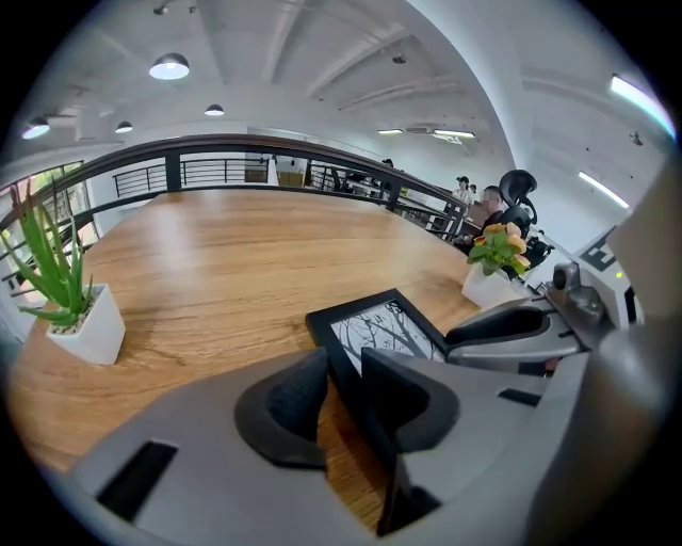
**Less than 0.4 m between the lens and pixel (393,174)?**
no

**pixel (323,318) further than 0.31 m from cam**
no

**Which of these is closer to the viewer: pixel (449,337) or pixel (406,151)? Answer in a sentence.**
I'd say pixel (449,337).

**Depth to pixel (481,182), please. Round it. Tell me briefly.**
Close to 3.20 m.

